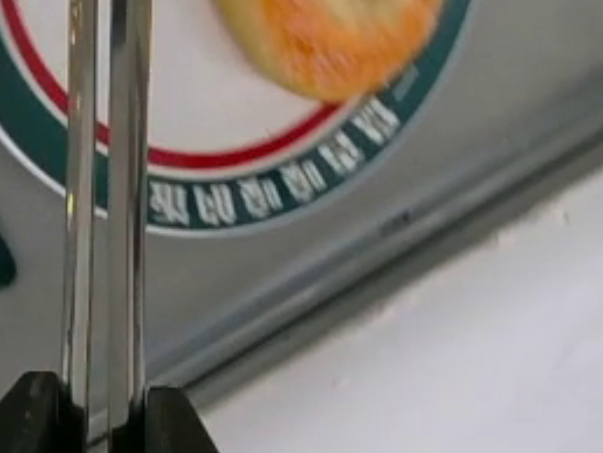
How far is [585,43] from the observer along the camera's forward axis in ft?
1.37

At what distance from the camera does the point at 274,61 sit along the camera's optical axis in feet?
1.03

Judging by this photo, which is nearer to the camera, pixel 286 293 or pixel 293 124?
pixel 293 124

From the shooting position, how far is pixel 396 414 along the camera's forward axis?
0.43 m

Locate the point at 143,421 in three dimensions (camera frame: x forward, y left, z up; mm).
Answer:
(119, 21, -26)

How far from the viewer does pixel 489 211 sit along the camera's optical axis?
16.69 inches

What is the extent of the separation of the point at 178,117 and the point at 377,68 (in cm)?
7.0

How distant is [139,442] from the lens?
11.8 centimetres

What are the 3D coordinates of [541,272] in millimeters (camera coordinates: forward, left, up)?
(451, -109, -22)

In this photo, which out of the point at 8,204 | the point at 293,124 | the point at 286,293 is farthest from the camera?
the point at 286,293

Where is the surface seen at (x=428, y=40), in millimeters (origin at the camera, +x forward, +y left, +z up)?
(357, -45, 68)

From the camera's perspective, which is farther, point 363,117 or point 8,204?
point 363,117

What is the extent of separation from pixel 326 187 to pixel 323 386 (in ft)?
0.33

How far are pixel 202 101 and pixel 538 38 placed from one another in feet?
0.50

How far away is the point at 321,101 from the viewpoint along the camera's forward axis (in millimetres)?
330

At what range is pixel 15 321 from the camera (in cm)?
32.1

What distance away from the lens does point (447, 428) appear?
17.86 inches

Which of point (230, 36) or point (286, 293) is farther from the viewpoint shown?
point (286, 293)

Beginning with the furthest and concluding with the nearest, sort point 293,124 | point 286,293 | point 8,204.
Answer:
point 286,293 → point 293,124 → point 8,204

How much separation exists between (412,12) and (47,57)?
124 mm

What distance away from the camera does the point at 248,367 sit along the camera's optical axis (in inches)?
15.11

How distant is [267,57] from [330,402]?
16.9 cm
